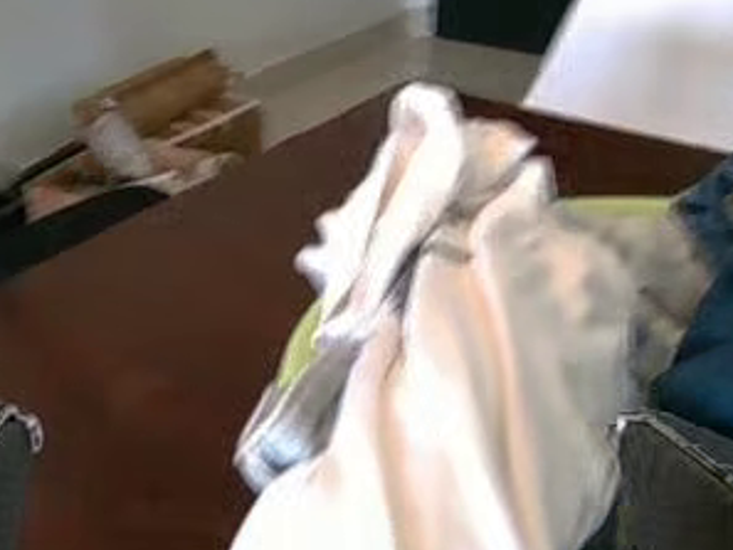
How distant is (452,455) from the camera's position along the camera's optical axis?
211 millimetres

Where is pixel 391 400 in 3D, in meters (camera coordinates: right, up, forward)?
(0.005, -0.028, 0.221)

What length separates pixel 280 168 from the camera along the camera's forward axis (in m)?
0.664

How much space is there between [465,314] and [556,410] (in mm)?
32

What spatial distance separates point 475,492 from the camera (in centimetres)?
20.4

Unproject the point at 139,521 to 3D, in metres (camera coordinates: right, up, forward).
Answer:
(-0.086, -0.093, 0.370)

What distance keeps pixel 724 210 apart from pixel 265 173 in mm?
351

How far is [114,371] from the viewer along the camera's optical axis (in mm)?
458

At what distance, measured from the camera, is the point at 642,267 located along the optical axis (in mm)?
362

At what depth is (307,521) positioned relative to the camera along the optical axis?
19.6cm

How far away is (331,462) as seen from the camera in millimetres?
205

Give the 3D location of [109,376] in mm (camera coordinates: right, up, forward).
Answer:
(-119, -47, 454)

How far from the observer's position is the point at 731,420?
26.3cm

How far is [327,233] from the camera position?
29.8 cm
